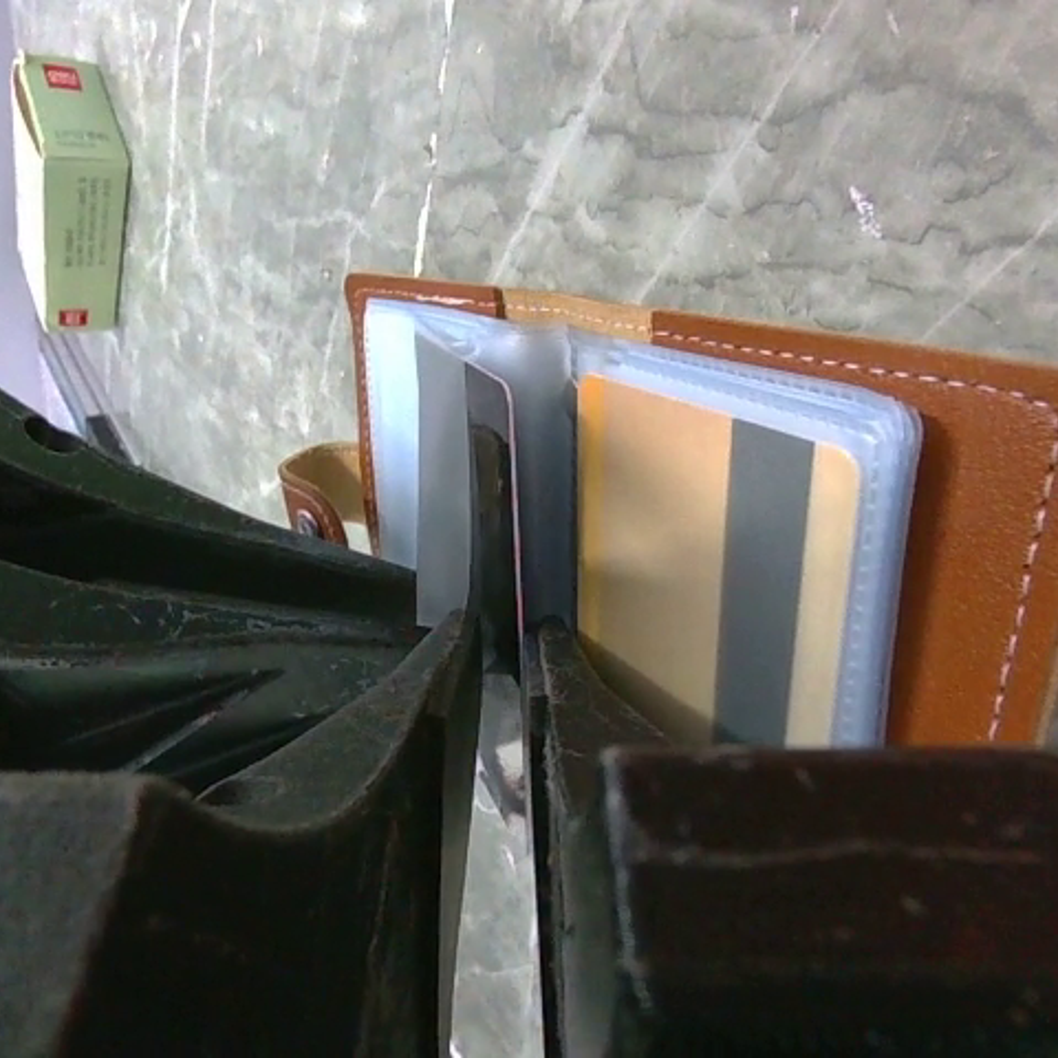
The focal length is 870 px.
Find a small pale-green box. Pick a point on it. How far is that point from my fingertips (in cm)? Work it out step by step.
Where the fingertips would meet: pixel (518, 620), depth ~ 14.9 cm
Small pale-green box: pixel (71, 155), depth ~ 33.6 cm
Forward = object depth - fingertip depth = 33.6 - 14.9 = 18.7 cm
Right of the fingertips ~ -17.9 cm
Down from the fingertips ~ -16.1 cm
Total distance = sqrt(forward**2 + right**2 + down**2) = sqrt(18.7**2 + (-17.9)**2 + (-16.1)**2) = 30.5 cm
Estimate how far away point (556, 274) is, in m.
0.142
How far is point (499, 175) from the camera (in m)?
0.150
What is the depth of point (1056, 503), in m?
0.085
